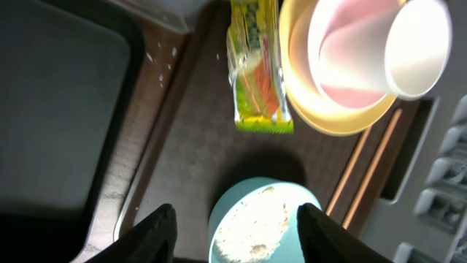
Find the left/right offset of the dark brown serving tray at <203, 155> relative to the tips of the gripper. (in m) left by 0.031
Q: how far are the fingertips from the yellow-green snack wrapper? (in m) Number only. 0.145
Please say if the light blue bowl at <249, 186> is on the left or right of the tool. right
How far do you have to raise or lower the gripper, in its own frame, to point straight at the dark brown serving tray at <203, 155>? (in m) down by 0.049
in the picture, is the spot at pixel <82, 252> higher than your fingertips no
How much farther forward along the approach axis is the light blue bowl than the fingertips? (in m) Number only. 0.111
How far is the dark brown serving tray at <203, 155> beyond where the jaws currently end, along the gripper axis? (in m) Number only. 0.124
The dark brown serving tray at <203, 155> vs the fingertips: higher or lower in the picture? higher
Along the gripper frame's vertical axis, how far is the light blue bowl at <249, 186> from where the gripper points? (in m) down by 0.075
